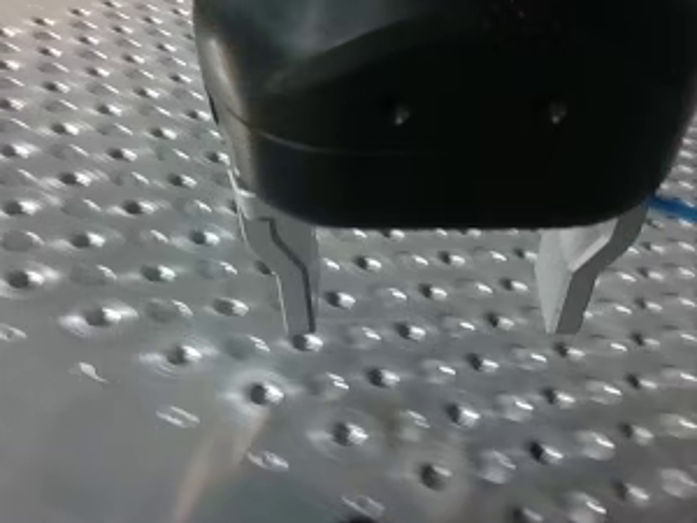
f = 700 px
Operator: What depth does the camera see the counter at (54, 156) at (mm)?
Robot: 205 mm
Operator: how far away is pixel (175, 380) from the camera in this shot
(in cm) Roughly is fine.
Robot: 15 cm
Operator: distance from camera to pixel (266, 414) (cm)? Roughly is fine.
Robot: 14 cm
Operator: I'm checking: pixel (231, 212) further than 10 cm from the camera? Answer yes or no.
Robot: yes
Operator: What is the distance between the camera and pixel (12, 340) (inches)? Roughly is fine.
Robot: 6 in
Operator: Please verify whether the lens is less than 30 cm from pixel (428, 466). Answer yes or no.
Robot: yes
